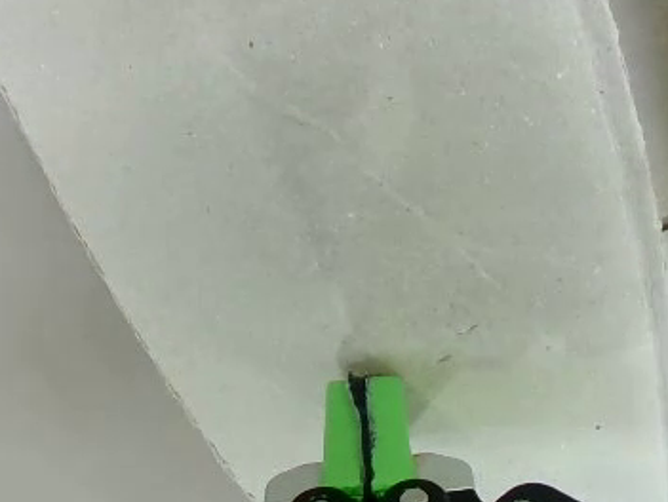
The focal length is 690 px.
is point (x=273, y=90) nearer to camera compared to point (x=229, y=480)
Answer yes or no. yes
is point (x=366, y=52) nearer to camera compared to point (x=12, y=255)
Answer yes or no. yes
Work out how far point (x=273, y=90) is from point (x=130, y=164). Measured point to point, point (x=273, y=90) and point (x=130, y=164) are 32 mm apart.
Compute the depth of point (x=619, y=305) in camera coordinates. Point (x=619, y=305) is at a depth of 129 mm.
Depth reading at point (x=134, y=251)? From where the picture was taken, point (x=134, y=251) is about 135 mm away.
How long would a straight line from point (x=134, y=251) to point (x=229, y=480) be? As the crow flies, point (x=134, y=251) to point (x=229, y=480) is 171 mm.
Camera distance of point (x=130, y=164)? The picture puts point (x=130, y=164) at a depth of 126 mm.
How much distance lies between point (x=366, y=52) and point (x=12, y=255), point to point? The estimated distance from point (x=12, y=255) to point (x=366, y=52) is 168 mm.
